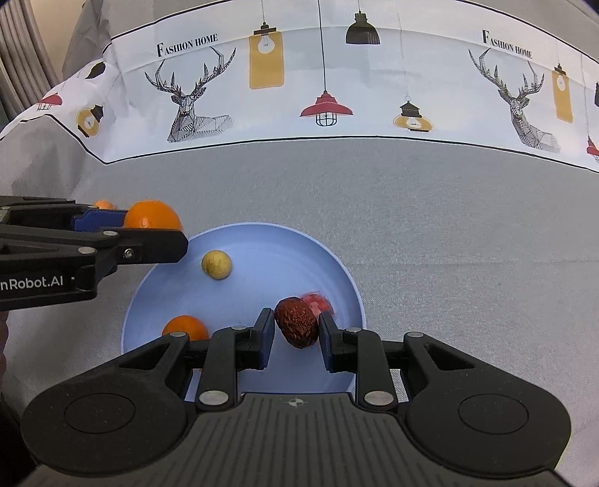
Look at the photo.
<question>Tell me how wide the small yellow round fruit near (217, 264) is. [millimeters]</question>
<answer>My estimate is 28 millimeters.</answer>
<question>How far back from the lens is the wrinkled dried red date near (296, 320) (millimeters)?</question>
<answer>Looks like 140 millimeters.</answer>
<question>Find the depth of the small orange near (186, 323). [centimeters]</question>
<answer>Depth: 19.6 centimeters.</answer>
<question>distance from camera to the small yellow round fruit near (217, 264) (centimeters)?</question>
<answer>Close to 24.0 centimeters.</answer>
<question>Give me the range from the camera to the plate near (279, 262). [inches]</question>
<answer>Looks like 9.9 inches.</answer>
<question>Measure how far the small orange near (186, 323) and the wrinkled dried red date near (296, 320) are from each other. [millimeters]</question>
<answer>About 102 millimeters.</answer>
